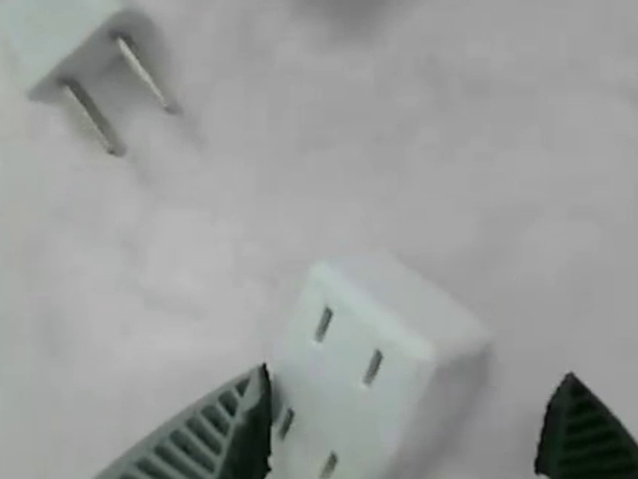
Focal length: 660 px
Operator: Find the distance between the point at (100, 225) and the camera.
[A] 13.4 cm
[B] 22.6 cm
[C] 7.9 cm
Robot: A
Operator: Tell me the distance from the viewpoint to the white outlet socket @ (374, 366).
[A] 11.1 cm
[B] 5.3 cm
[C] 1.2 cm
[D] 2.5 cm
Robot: A
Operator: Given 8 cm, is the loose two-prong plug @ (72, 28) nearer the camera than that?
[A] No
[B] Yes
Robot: A
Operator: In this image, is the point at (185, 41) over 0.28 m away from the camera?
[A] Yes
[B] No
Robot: B
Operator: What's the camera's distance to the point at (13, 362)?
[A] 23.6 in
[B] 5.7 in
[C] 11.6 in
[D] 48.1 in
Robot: B
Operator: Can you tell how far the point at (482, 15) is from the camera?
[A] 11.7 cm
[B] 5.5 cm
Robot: A
